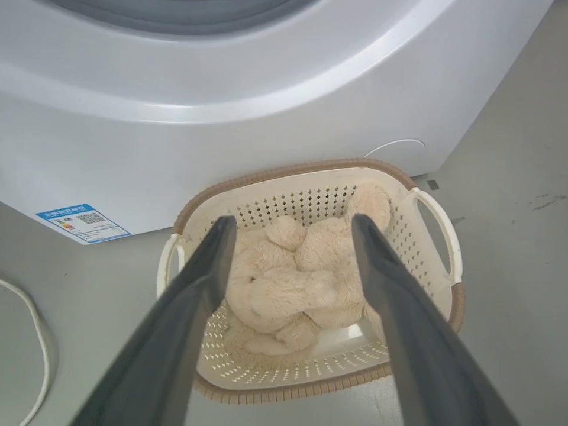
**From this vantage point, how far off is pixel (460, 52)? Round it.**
Roughly 0.27 m from the viewpoint.

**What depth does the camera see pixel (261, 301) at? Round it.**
Roughly 0.34 m from the viewpoint.

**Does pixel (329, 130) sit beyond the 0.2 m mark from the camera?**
Yes

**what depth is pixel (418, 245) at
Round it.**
Its depth is about 0.34 m.

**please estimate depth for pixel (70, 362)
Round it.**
0.43 m.

